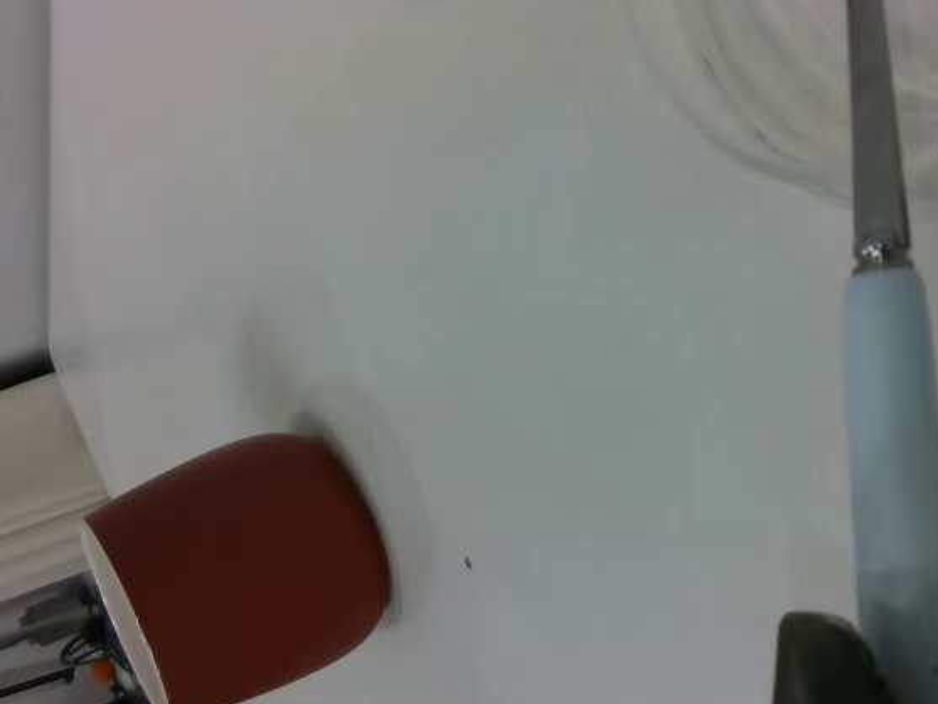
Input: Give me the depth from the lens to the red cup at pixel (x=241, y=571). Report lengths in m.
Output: Roughly 0.346m.
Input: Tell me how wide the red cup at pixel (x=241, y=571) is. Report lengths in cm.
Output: Looks like 10.9cm.
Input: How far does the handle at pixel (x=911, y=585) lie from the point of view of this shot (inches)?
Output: Looks like 4.7in.
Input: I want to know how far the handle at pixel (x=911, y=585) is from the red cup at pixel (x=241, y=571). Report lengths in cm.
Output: Approximately 27.0cm.
